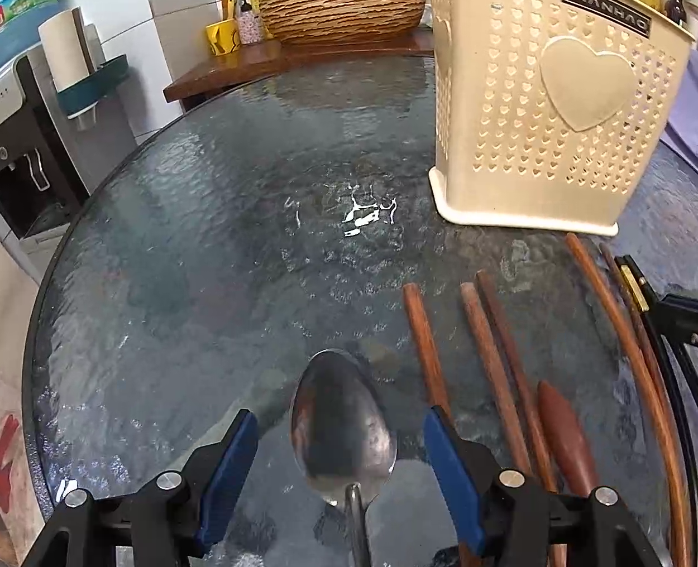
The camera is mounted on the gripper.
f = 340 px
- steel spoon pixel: x=343, y=435
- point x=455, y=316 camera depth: 154 mm.
